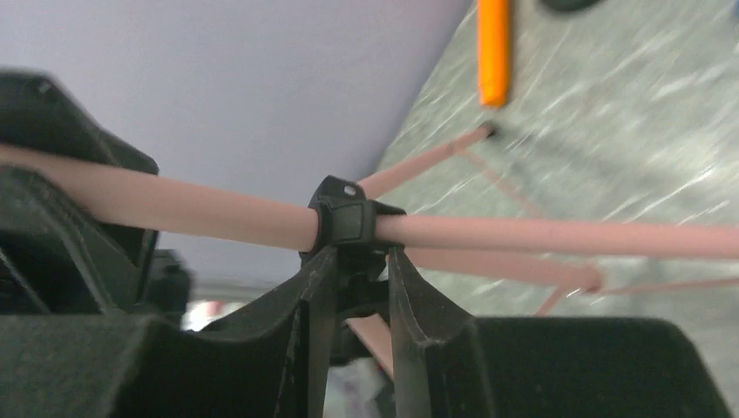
[request] How deep is the black hub located at (353,222) relative to the fingertips, in the gripper's pointing direction? In cm, please.
[reply] 0.8cm
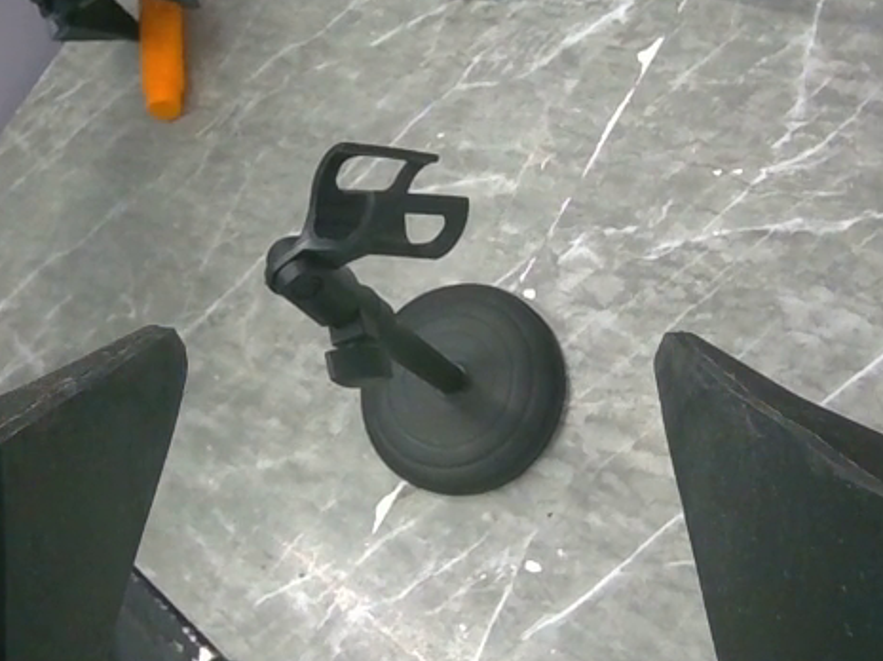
[request] How deep is the stand located at (462,388) relative to the fingertips, in the gripper's pointing direction?
A: 26.7cm B: 96.2cm C: 14.0cm D: 50.7cm
[reply] C
